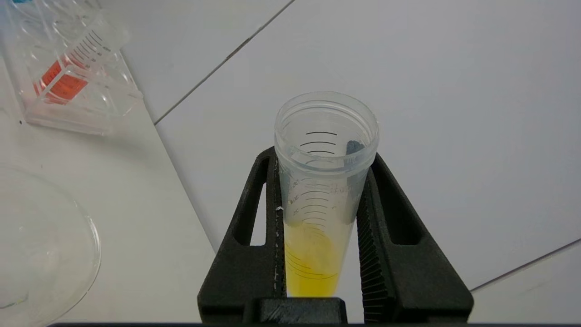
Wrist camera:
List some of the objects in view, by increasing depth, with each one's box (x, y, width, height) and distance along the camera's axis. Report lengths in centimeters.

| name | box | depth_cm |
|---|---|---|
| clear glass dish | [0, 164, 101, 163] | 22.9 |
| clear plastic tube rack | [0, 0, 143, 134] | 26.1 |

